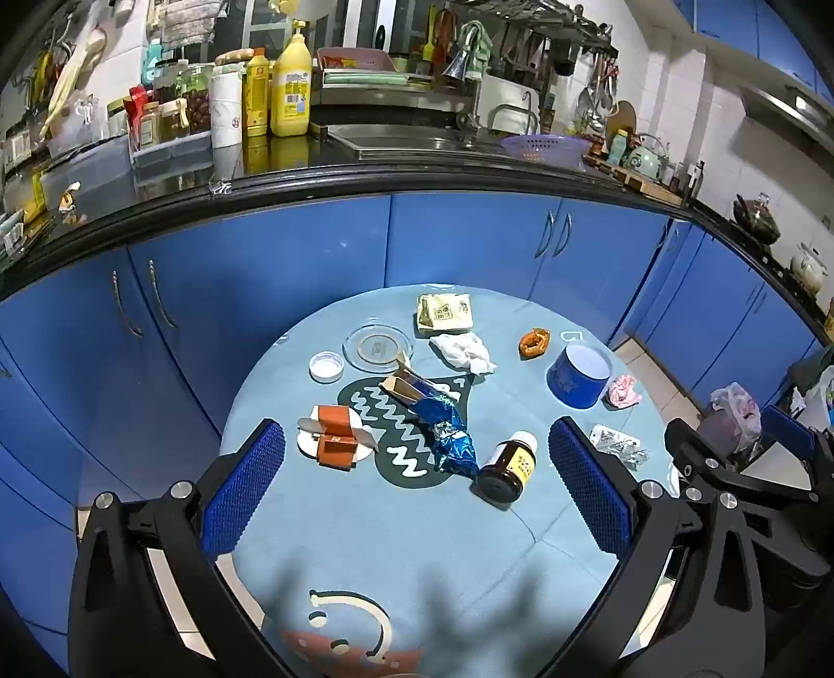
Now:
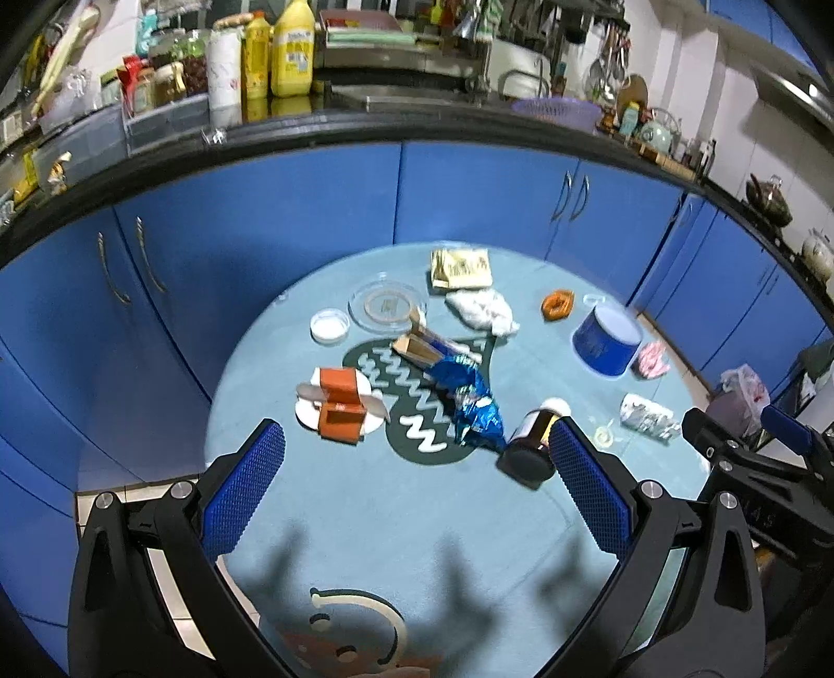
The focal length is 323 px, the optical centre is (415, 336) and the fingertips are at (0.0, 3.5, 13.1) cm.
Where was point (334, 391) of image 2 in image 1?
[330, 425]
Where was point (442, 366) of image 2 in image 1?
[424, 403]
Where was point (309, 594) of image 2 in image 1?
[308, 595]
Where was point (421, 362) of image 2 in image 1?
[406, 399]
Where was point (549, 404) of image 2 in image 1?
[517, 437]
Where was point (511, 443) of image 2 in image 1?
[482, 470]
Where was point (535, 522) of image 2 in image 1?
[505, 538]
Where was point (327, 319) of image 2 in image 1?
[324, 360]
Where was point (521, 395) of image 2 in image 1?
[495, 428]
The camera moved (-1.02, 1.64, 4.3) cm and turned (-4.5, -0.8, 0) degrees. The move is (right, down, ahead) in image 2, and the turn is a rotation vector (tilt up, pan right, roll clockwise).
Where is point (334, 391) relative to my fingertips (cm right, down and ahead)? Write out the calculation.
Match in image 1: (330, 425)
Lens distortion: small
Corrected for the turn = (330, 425) rotated by (4.5, 0.8, 0) degrees = (336, 398)
Shift in y = 398 − 391 = 7 px, too small to triangulate
Depth by eye ≈ 24.3 cm
Right of the camera ≈ -6.3 cm
Down from the camera ≈ 4.3 cm
From the fingertips = (right, down, depth) − fingertips = (-6.3, 4.3, 24.3) − (0.0, 3.5, 13.1) = (-6.3, 0.8, 11.2) cm
Would the fingertips close on that exact spot? no
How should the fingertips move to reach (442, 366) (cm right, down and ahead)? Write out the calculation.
Match in image 1: (424, 403)
Lens distortion: small
Corrected for the turn = (424, 403) rotated by (4.5, 0.8, 0) degrees = (428, 377)
Shift in x = 428 − 442 = -14 px
Pixels from centre = 428 − 415 = 13 px
Depth = (focal length × move right − pixels from centre × move ahead) ÷ shift = (323 × (-1.02) − 13 × 4.3) ÷ (-14) = (-329.46 − 55.9) ÷ (-14) = -385.36 ÷ (-14) = 27.5 cm
Right of the camera = (x − centre x) × depth ÷ focal length = (442 − 415) × 27.5 ÷ 323 = 2.3 cm
Down from the camera = (y − centre y) × depth ÷ focal length = (366 − 336) × 27.5 ÷ 323 = 2.6 cm
From the fingertips = (right, down, depth) − fingertips = (2.3, 2.6, 27.5) − (0.0, 3.5, 13.1) = (2.3, -0.9, 14.4) cm
Would the fingertips close on that exact spot? no
